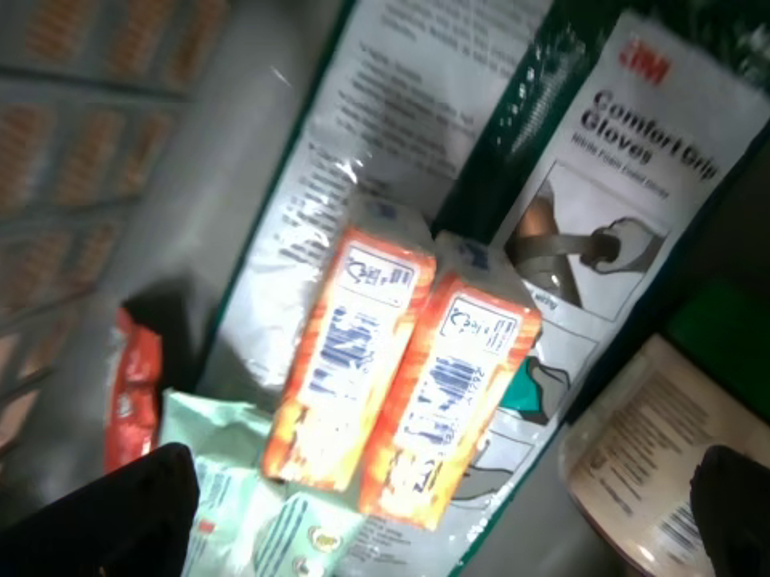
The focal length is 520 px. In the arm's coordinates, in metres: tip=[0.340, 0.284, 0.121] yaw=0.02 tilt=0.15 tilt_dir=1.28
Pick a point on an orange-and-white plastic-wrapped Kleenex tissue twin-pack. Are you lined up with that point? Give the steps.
Orange-and-white plastic-wrapped Kleenex tissue twin-pack: at (377, 286)
Where the gripper would land: (429, 377)
Error right in the picture ≈ -0.013 m
Error up in the picture ≈ 0.024 m
Picture right, in the arm's axes = (cos(yaw), sin(yaw)) = (cos(0.02), sin(0.02)) = (1.000, 0.020)
Picture up, in the arm's axes = (-sin(yaw), cos(yaw)) = (-0.020, 1.000)
Move = error right · picture right + error up · picture up = -0.013 · (1.000, 0.020) + 0.024 · (-0.020, 1.000) = (-0.013, 0.024) m
Goal = tip + move = (0.340, 0.284) + (-0.013, 0.024) = (0.327, 0.308) m
Length of the move = √((-0.013)² + 0.024²) = 0.027 m
Lined up (within 0.02 m)? 0.027 ≥ 0.02, so no
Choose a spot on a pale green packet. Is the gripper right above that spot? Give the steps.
Pale green packet: at (273, 529)
Where the gripper would land: (429, 377)
Error right in the picture ≈ -0.055 m
Error up in the picture ≈ -0.076 m
Picture right, in the arm's axes = (cos(yaw), sin(yaw)) = (cos(0.02), sin(0.02)) = (1.000, 0.020)
Picture up, in the arm's axes = (-sin(yaw), cos(yaw)) = (-0.020, 1.000)
Move = error right · picture right + error up · picture up = -0.055 · (1.000, 0.020) + (-0.076) · (-0.020, 1.000) = (-0.053, -0.077) m
Goal = tip + move = (0.340, 0.284) + (-0.053, -0.077) = (0.287, 0.207) m
Length of the move = √((-0.053)² + (-0.077)²) = 0.093 m
Lined up (within 0.02 m)? 0.093 ≥ 0.02, so no
